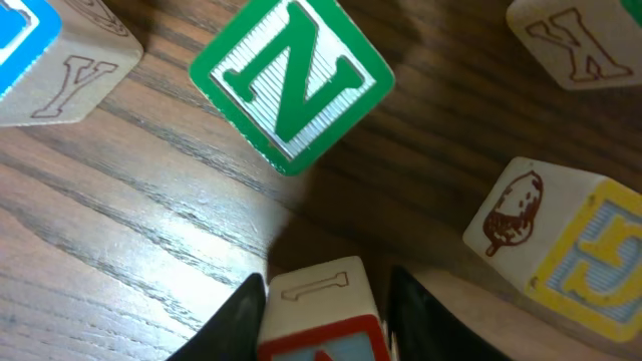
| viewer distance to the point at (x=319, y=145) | 64 millimeters |
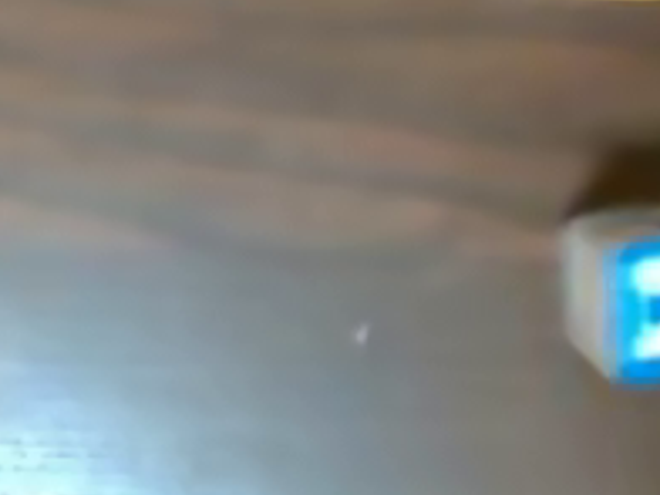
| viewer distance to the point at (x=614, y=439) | 282 millimeters |
